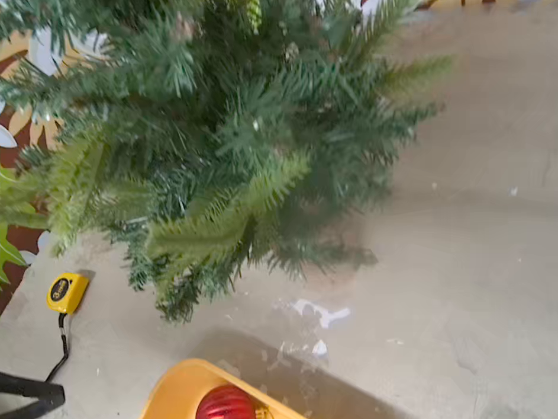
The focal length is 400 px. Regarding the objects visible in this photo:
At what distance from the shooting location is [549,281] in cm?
34.4

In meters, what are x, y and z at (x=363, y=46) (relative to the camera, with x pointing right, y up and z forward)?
(0.046, 0.083, 0.228)

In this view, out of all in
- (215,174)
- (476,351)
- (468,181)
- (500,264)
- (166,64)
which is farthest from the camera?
(468,181)

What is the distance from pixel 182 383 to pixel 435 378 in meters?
0.24

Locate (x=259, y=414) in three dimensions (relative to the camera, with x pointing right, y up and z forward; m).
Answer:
(-0.020, -0.188, 0.379)

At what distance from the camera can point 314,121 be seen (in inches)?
8.81

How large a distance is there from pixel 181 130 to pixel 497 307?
0.30 m

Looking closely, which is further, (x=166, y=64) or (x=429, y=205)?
(x=429, y=205)

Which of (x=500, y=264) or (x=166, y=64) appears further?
(x=500, y=264)

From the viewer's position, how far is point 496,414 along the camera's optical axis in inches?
12.33

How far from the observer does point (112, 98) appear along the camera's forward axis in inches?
7.84

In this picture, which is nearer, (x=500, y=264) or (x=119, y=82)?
(x=119, y=82)

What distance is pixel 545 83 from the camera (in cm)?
43.6

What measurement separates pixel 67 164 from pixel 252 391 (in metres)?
0.25

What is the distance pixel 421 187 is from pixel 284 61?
0.865 feet

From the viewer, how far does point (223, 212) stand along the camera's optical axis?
19.9 cm

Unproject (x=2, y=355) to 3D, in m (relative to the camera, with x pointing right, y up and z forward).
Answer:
(-0.446, -0.219, 0.605)

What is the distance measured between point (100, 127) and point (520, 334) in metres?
0.35

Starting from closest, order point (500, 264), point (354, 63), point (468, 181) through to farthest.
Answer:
1. point (354, 63)
2. point (500, 264)
3. point (468, 181)

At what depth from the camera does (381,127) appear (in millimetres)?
219

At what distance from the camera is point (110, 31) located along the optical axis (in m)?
0.19

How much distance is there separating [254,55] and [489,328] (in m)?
0.29

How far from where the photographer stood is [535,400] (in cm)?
30.8
